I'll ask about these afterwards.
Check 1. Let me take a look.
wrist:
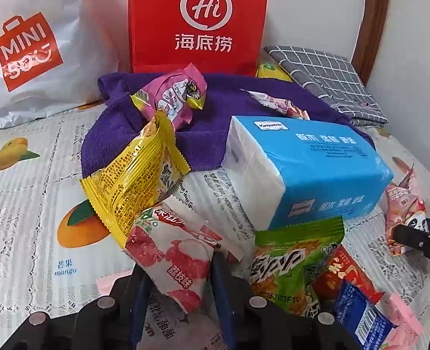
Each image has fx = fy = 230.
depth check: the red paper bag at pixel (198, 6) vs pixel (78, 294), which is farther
the red paper bag at pixel (198, 6)

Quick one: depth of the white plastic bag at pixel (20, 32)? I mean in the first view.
0.173m

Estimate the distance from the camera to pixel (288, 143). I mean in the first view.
0.162m

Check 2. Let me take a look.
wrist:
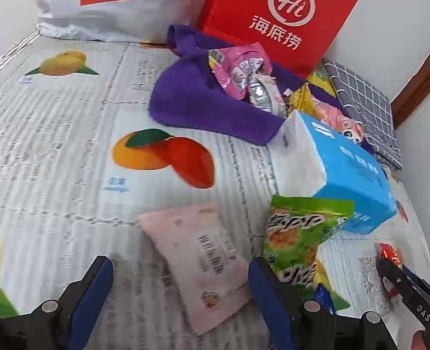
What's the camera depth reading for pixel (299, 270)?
0.128m

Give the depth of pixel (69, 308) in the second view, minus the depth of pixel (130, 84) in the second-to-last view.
-0.248m

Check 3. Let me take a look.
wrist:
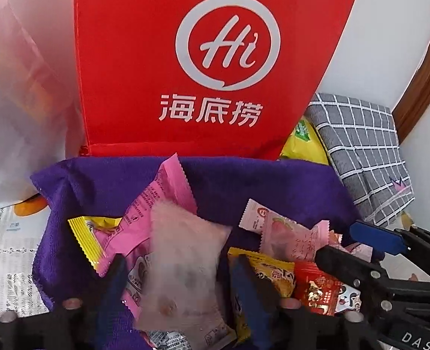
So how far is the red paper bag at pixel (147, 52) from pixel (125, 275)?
0.146m

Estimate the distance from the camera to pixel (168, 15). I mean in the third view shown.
0.127m

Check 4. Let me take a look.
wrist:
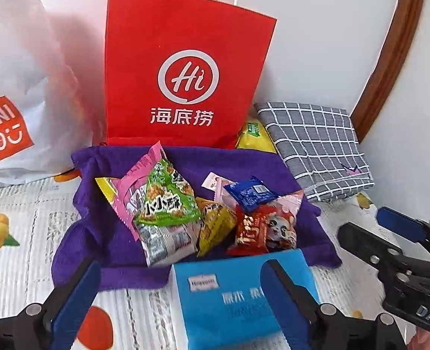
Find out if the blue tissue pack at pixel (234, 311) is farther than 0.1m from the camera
yes

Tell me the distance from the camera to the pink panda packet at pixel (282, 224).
0.294m

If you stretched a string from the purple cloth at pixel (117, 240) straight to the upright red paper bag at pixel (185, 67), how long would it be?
0.240m

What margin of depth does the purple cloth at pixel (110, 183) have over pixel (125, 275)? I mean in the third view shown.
0.099m

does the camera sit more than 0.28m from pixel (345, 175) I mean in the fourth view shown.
yes

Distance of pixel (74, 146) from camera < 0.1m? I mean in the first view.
no

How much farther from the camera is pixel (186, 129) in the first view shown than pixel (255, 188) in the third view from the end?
0.067m

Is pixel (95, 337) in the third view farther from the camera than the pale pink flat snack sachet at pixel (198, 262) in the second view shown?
no

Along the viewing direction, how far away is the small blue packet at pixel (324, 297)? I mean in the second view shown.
0.132m

